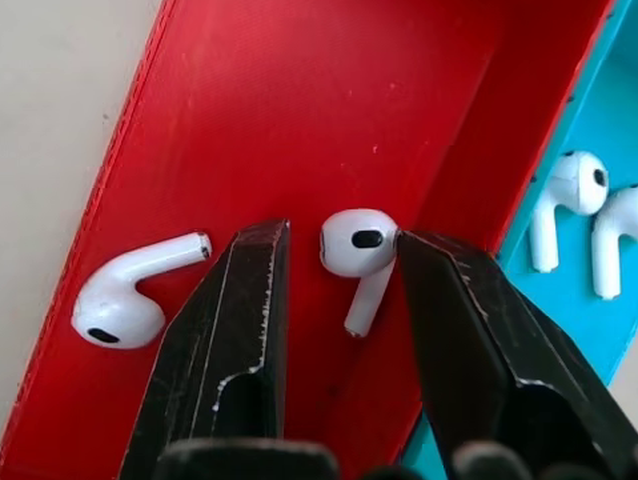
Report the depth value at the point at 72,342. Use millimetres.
108 millimetres.
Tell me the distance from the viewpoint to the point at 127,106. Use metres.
0.101 metres.
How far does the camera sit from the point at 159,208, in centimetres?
10.7 centimetres.
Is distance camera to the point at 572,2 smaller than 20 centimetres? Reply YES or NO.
YES.
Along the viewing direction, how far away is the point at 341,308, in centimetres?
12.2 centimetres.
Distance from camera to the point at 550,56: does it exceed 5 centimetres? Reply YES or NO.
YES.
